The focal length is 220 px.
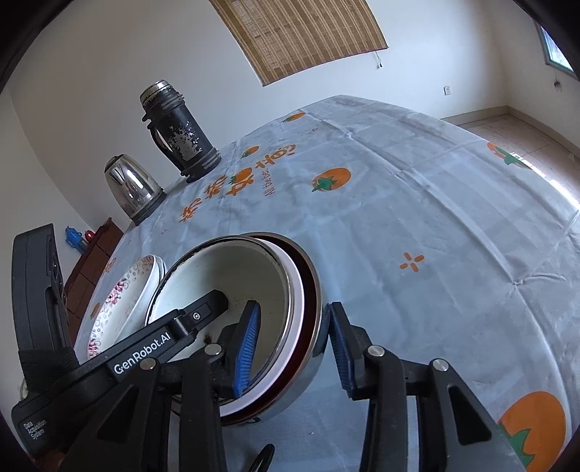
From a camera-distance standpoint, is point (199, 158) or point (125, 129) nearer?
point (199, 158)

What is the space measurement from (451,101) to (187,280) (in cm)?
273.0

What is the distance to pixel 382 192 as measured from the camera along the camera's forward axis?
0.223 meters

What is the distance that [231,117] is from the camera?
1.565 m

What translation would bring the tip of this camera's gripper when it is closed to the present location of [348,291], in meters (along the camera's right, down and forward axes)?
(0.042, -0.005, 0.036)

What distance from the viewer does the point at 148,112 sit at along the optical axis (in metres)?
0.437

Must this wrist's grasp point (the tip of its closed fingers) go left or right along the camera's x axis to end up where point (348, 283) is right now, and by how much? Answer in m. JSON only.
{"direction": "right", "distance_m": 0.043}

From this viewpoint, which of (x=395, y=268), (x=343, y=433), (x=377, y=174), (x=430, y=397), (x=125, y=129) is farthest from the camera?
(x=125, y=129)

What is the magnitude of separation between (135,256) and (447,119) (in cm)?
276.1

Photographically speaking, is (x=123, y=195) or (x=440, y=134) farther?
(x=123, y=195)

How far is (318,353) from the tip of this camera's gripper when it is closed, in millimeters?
38

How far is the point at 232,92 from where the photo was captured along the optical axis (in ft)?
4.653

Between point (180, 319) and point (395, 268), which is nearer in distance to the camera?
point (180, 319)

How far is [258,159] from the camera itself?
0.463m

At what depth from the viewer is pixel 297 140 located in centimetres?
44.5

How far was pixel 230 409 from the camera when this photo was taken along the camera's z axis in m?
0.074

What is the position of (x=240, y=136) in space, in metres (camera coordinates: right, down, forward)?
(-0.443, -0.963, 1.689)

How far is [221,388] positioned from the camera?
60 millimetres

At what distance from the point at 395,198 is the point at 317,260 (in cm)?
10.4

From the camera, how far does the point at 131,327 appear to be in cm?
16.9

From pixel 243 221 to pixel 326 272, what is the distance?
16.0 centimetres

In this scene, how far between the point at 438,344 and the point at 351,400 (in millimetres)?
65

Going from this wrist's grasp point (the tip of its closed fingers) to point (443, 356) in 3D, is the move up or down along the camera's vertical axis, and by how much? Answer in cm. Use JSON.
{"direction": "down", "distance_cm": 2.9}

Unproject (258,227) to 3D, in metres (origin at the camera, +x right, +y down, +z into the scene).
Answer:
(-0.042, -0.029, 0.275)

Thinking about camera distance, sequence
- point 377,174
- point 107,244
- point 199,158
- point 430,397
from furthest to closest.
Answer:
point 107,244
point 199,158
point 377,174
point 430,397

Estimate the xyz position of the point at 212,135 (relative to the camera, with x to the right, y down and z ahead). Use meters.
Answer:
(-0.683, -0.973, 1.640)

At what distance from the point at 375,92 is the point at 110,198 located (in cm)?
285.6
